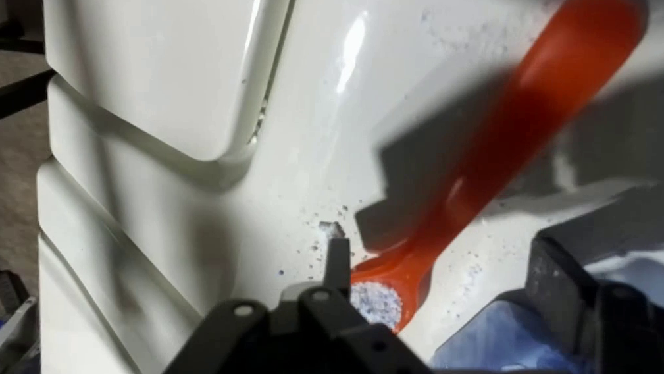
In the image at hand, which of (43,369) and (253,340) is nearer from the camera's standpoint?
(253,340)

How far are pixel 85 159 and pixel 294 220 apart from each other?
14.4 centimetres

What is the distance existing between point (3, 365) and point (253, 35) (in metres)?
2.036

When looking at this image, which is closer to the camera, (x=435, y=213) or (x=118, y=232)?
(x=435, y=213)

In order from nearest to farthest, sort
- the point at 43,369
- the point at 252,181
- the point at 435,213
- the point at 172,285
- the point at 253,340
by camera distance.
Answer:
the point at 253,340 → the point at 435,213 → the point at 252,181 → the point at 172,285 → the point at 43,369

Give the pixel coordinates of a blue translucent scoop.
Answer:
(496,339)

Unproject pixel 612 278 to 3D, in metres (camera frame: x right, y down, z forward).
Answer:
(0.100, 0.033, 0.167)

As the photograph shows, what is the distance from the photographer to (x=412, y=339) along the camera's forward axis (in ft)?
0.679

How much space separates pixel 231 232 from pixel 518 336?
0.120m

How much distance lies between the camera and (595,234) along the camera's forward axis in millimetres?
158

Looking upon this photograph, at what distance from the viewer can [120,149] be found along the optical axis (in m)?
0.235

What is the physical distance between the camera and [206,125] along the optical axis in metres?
0.190

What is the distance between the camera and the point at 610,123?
13.6cm

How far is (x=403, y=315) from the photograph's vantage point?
18.8cm

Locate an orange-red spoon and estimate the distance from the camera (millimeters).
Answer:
[490, 148], 139 millimeters

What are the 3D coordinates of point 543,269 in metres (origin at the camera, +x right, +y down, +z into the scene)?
(0.067, 0.026, 0.149)

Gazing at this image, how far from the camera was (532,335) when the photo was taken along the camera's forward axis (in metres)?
0.167

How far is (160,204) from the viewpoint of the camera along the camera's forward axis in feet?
0.748

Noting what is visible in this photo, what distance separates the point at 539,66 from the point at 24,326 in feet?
7.062
